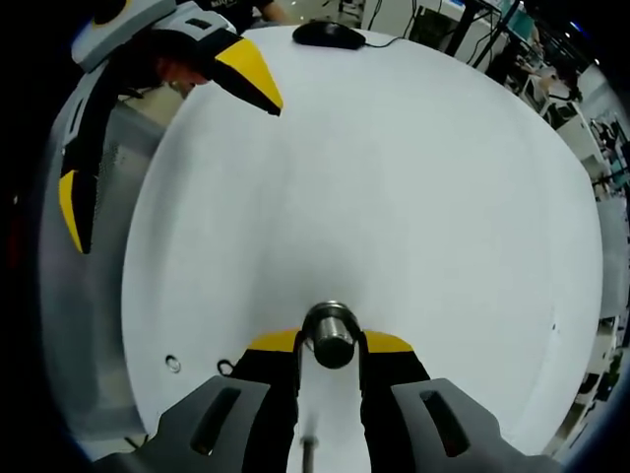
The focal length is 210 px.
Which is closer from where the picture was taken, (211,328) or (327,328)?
(327,328)

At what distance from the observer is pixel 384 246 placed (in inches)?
6.20

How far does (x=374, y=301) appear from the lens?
0.150m

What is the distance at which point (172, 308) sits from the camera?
14.5 centimetres

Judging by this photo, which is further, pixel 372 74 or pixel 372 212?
pixel 372 74

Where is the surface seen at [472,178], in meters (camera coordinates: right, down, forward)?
(0.158, -0.066, 0.171)

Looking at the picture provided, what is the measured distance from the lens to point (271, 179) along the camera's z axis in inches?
6.52

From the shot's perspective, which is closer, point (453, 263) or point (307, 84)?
point (453, 263)

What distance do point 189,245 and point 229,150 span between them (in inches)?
3.76

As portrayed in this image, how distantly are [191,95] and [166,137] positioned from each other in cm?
7.6

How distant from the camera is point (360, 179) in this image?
167mm

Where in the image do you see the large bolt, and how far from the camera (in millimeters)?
[332,336], 85 millimeters

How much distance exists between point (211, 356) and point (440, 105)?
1.183 feet

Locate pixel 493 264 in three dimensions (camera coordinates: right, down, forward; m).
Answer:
(0.171, 0.023, 0.156)

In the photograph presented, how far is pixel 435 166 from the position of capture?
0.562 ft

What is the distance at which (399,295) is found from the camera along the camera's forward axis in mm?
151

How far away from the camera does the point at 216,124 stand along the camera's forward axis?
0.178 metres

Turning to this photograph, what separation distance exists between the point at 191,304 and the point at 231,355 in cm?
5.5
